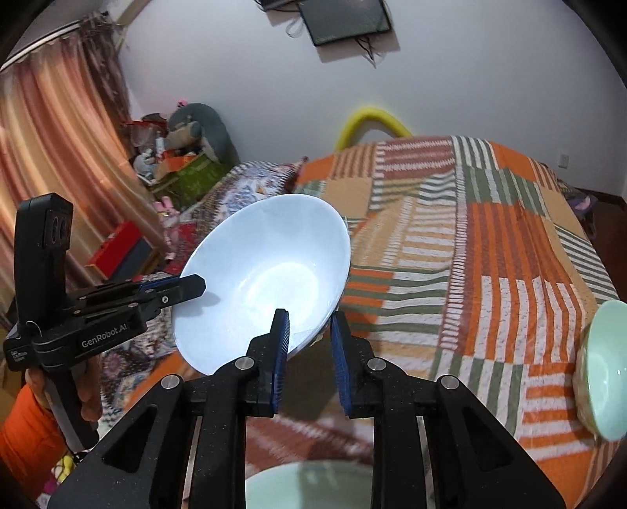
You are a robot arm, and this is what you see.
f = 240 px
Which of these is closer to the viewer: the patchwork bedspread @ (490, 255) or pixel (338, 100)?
The patchwork bedspread @ (490, 255).
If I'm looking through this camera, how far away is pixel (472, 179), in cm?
Roughly 38.3 cm.
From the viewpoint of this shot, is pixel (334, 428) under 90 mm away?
No.
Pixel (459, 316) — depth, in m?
Roughly 0.206 m.
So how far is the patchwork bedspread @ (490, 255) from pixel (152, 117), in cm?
Roughly 196.3 cm.
